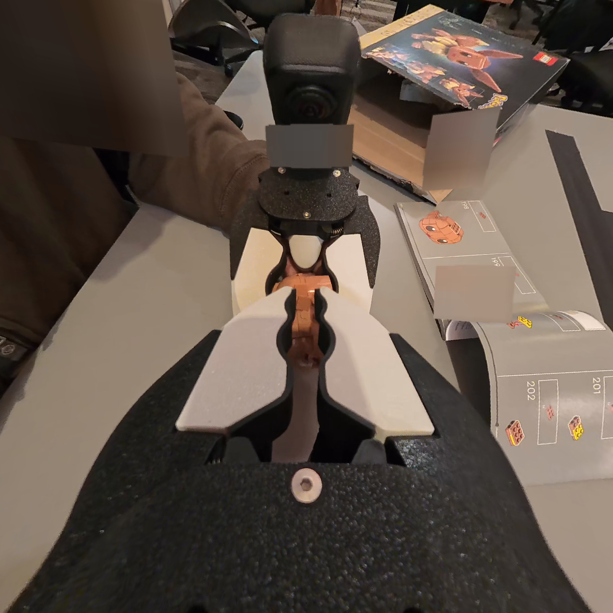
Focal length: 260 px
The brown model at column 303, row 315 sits 15.2 cm from the camera.
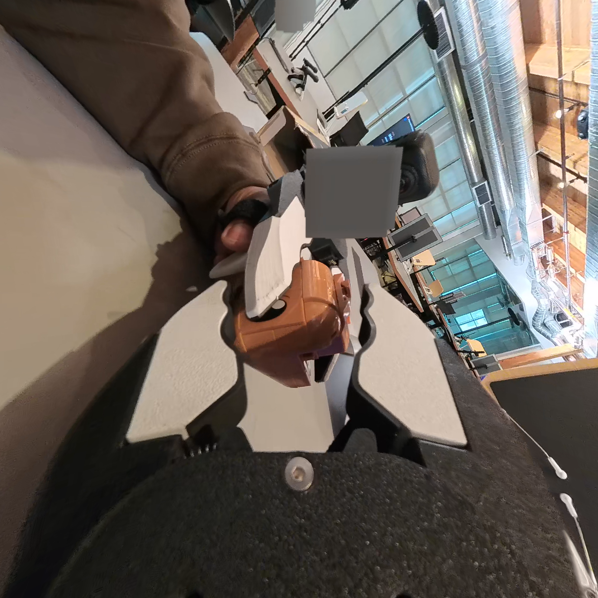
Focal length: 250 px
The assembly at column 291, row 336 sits 11.8 cm from the camera.
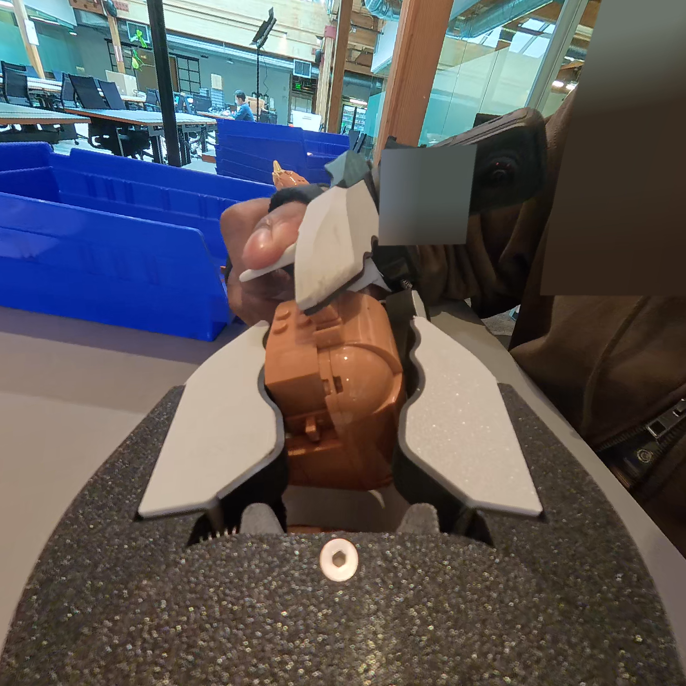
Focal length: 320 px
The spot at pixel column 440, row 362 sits 9.9 cm from the camera.
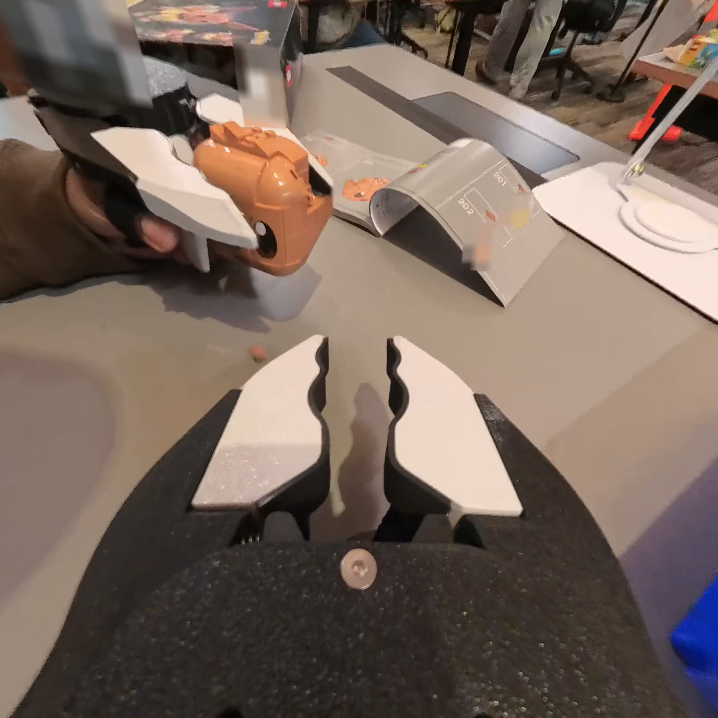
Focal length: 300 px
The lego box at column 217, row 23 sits 39.6 cm from the camera.
